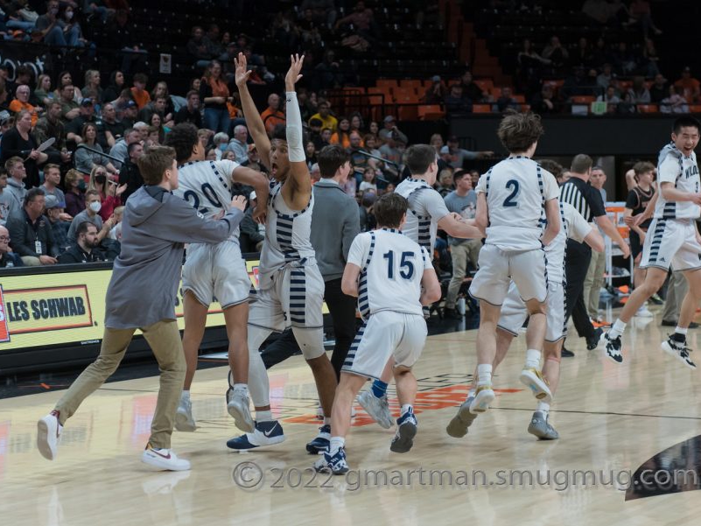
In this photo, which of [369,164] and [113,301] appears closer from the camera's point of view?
[113,301]

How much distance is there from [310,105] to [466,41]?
27.1 ft

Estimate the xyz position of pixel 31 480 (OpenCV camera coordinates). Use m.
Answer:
(-1.87, 1.27, 6.31)

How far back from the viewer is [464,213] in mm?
14025

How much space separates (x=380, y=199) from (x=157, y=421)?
73.6 inches

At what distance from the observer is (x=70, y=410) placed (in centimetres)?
640

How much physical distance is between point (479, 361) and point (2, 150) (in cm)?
859

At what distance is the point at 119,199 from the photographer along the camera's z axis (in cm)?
1326

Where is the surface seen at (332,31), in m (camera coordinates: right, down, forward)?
(-0.39, -5.23, 24.25)

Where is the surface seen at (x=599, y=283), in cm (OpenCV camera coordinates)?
(315, 25, 1357)

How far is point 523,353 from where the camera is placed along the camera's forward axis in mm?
11422

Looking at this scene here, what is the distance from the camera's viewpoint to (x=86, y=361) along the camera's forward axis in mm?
10809

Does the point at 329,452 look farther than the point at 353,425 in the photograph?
No

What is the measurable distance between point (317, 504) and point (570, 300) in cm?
517

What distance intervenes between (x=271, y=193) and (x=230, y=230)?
0.49 m

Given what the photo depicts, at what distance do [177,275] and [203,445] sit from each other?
1.38 m

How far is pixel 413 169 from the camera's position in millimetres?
7404

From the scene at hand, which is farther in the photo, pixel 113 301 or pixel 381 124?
pixel 381 124

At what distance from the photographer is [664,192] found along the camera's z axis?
31.8 ft

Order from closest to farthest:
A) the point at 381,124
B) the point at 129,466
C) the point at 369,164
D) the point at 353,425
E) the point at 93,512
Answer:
the point at 93,512, the point at 129,466, the point at 353,425, the point at 369,164, the point at 381,124

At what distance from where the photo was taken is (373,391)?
23.2 ft

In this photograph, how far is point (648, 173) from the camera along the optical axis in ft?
46.0

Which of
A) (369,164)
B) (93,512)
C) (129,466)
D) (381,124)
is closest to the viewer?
(93,512)
